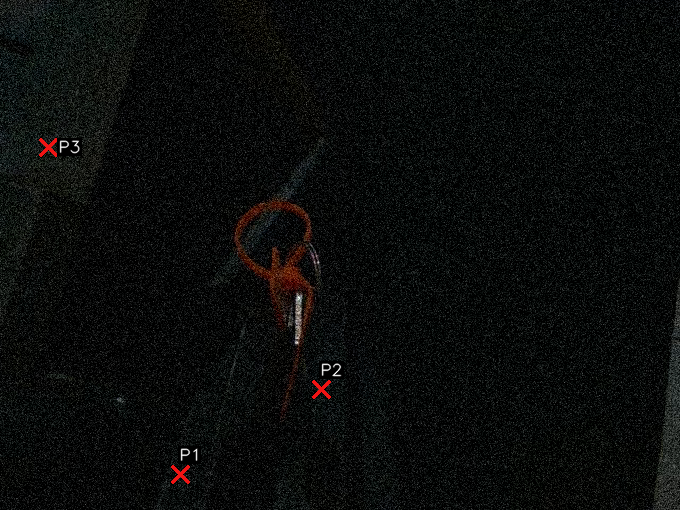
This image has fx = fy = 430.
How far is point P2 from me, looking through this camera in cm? 7.7 centimeters
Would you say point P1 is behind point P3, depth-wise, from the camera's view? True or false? False
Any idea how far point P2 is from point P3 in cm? 96.9 centimeters
